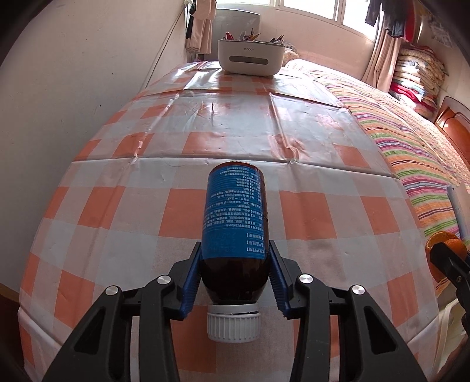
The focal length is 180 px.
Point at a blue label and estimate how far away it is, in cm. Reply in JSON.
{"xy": [234, 226], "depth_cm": 9.7}
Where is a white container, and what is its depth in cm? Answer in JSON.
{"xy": [242, 57], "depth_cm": 40.2}
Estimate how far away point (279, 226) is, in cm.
16.1
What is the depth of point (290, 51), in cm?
142.7
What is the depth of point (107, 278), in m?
0.119
